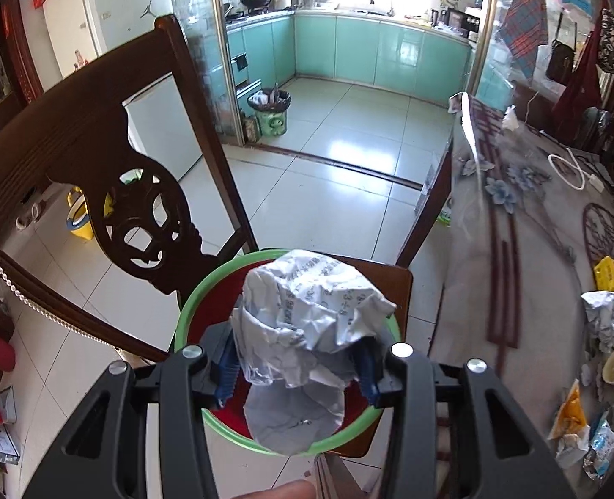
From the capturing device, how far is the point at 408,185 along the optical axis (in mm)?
1364

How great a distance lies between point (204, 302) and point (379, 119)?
6.404ft

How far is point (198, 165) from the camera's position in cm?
150.0

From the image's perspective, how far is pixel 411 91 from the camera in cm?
203.4

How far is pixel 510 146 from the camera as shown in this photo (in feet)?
1.163

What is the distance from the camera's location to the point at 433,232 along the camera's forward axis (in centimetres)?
117.0

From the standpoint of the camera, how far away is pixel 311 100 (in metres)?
1.961

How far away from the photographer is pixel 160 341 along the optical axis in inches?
35.38

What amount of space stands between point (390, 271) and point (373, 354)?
53.8 centimetres

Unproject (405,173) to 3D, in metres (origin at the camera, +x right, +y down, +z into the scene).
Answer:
(0.586, -0.445, 1.421)

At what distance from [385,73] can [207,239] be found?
7.199ft

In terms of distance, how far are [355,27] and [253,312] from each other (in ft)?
8.626

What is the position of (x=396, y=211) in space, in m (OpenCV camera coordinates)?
(0.457, -0.190, 1.260)

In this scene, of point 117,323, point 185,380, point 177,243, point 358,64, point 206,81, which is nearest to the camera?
point 185,380

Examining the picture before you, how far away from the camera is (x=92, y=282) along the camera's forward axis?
3.387 ft

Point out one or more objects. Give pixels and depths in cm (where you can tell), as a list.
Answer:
- littered counter [533,266]
- teal kitchen cabinets [385,50]: 179.0 cm
- dark wooden chair [89,147]: 21.6 cm
- red basin [211,418]: 21.4 cm
- crumpled paper ball [308,308]: 8.1 cm

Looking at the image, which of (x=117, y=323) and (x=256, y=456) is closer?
(x=256, y=456)

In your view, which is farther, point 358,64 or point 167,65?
point 358,64
